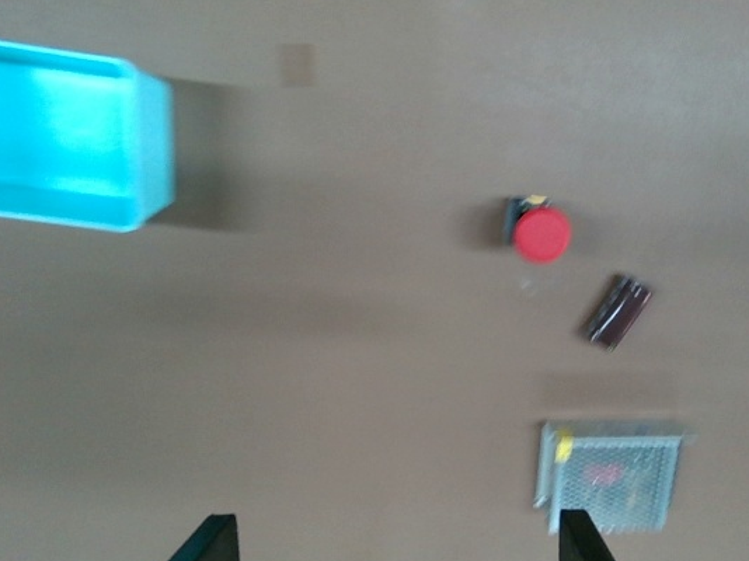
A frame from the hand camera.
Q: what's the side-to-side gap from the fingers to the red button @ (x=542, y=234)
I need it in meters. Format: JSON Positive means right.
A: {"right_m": 0.082}
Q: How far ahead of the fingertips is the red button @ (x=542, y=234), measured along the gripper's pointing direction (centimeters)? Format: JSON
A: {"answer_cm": 21.7}
